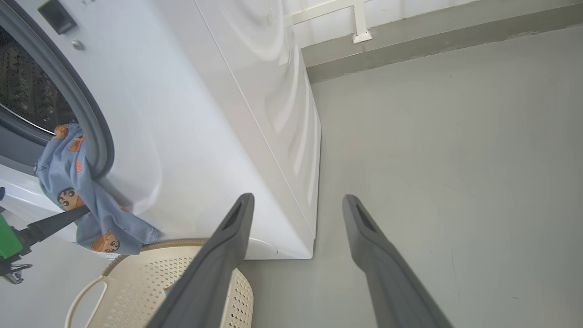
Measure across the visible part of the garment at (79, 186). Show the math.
Physical size ~ 21.2 cm
Edges: (47, 143), (130, 254)
Apparent size = sqrt((130 - 47)**2 + (254 - 143)**2) = 139 px
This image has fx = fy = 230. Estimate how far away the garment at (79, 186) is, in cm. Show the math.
Depth = focal length * physical size / apparent size = 230 * 21.2 / 139 = 35.1 cm
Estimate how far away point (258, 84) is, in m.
0.266
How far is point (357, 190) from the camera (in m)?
0.501
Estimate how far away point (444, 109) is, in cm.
58.6
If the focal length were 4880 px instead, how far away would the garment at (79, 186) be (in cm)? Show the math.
Depth = focal length * physical size / apparent size = 4880 * 21.2 / 139 = 744.3 cm
